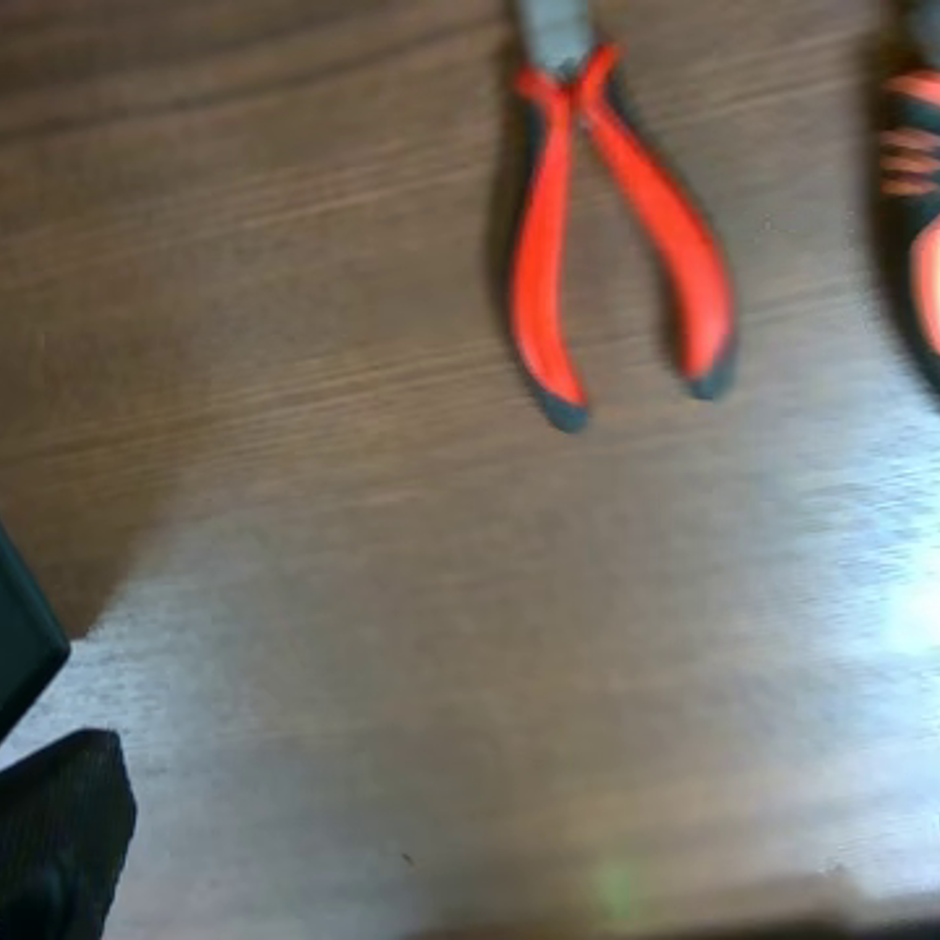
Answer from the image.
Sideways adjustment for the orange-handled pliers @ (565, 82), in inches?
0.2 in to the right.

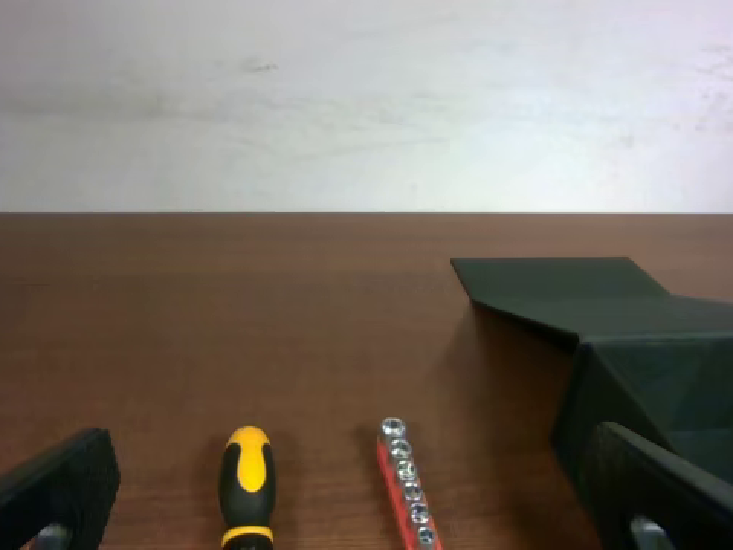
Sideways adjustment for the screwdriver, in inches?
2.1 in to the left.

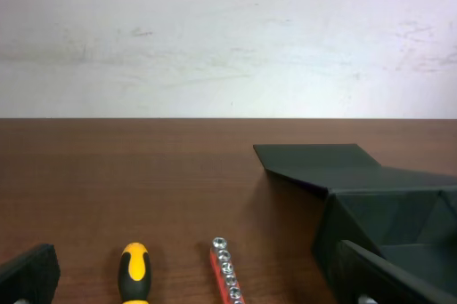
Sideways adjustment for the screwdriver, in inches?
2.1 in to the left.

